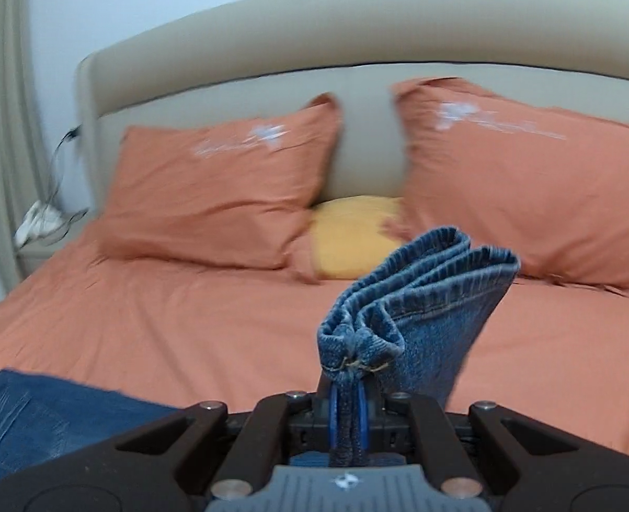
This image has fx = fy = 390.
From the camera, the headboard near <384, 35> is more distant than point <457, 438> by 712 millimetres.
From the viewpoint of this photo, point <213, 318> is 674 millimetres away.
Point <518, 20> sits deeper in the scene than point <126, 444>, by 587 millimetres.
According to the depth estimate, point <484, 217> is 614 millimetres from the camera.
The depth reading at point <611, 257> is 540 millimetres.
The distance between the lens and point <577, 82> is 655 millimetres.
